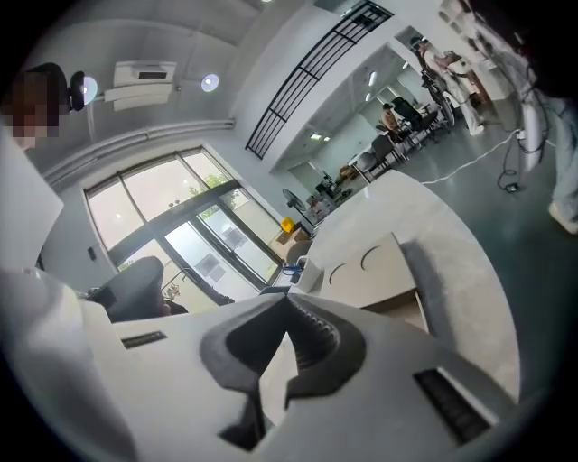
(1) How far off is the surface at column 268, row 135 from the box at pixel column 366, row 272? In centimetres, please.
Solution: I get 430.3 centimetres.
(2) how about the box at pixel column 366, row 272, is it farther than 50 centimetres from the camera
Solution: No
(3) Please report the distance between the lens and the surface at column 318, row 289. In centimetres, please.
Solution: I'd say 42.6 centimetres.
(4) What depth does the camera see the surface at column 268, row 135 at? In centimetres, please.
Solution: Somewhere near 346.0 centimetres.
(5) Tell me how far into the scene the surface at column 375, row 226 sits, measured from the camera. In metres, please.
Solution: Looks like 0.448 metres.
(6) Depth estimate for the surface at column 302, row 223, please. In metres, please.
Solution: Approximately 3.526 metres.
